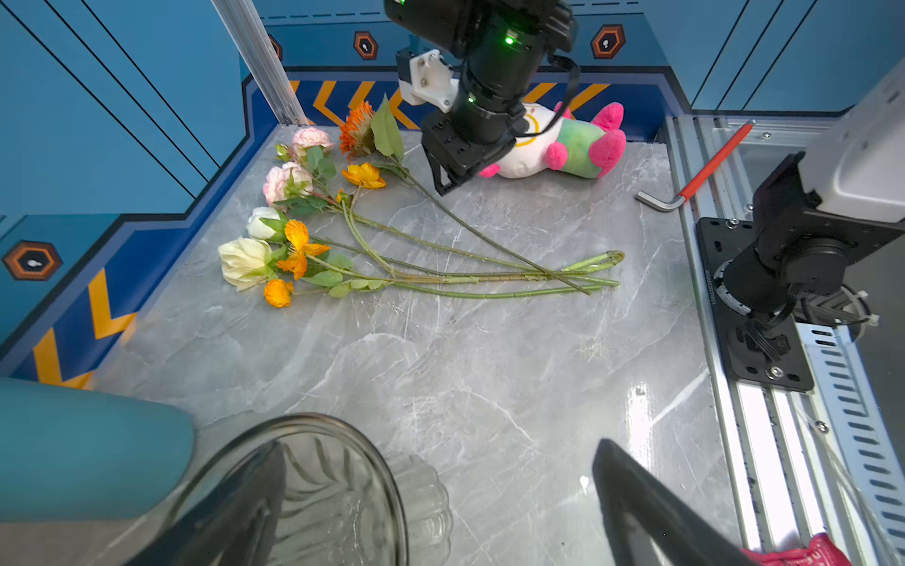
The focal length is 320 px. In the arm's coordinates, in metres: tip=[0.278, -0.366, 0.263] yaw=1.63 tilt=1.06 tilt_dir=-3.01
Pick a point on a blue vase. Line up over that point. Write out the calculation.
Blue vase: at (95, 453)
Going straight down, the gripper lands at: (472, 491)
Offset right in the image ~ -0.300 m
Offset up in the image ~ 0.027 m
Image right, in the arm's axes = (cos(yaw), sin(yaw)) = (cos(1.63), sin(1.63)) = (-0.059, 0.998)
Image up, in the arm's axes = (-sin(yaw), cos(yaw)) = (-0.998, -0.059)
Move = offset right * image right + offset up * image up = -0.300 * (-0.059, 0.998) + 0.027 * (-0.998, -0.059) = (-0.009, -0.301) m
New position = tip + move = (0.278, -0.366) + (-0.009, -0.301) = (0.269, -0.667) m
Length of the move = sqrt((-0.009)**2 + (-0.301)**2) = 0.301 m
Lined up before the move (within 0.02 m)? 0.301 >= 0.02, so no
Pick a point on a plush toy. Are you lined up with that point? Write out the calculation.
Plush toy: at (582, 148)
Going straight down, the gripper lands at: (472, 491)
Offset right in the image ~ 0.177 m
Offset up in the image ~ 0.365 m
Image right, in the arm's axes = (cos(yaw), sin(yaw)) = (cos(1.63), sin(1.63)) = (-0.059, 0.998)
Image up, in the arm's axes = (-sin(yaw), cos(yaw)) = (-0.998, -0.059)
Move = offset right * image right + offset up * image up = 0.177 * (-0.059, 0.998) + 0.365 * (-0.998, -0.059) = (-0.375, 0.155) m
New position = tip + move = (0.278, -0.366) + (-0.375, 0.155) = (-0.097, -0.211) m
Length of the move = sqrt((-0.375)**2 + 0.155**2) = 0.406 m
Lined up (within 0.02 m)? 0.406 >= 0.02, so no
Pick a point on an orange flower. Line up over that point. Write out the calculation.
Orange flower: at (293, 264)
Going straight down, the gripper lands at: (472, 491)
Offset right in the image ~ -0.204 m
Offset up in the image ~ 0.225 m
Image right, in the arm's axes = (cos(yaw), sin(yaw)) = (cos(1.63), sin(1.63)) = (-0.059, 0.998)
Image up, in the arm's axes = (-sin(yaw), cos(yaw)) = (-0.998, -0.059)
Move = offset right * image right + offset up * image up = -0.204 * (-0.059, 0.998) + 0.225 * (-0.998, -0.059) = (-0.213, -0.217) m
New position = tip + move = (0.278, -0.366) + (-0.213, -0.217) = (0.065, -0.583) m
Length of the move = sqrt((-0.213)**2 + (-0.217)**2) = 0.304 m
Lined up before the move (within 0.02 m)? 0.304 >= 0.02, so no
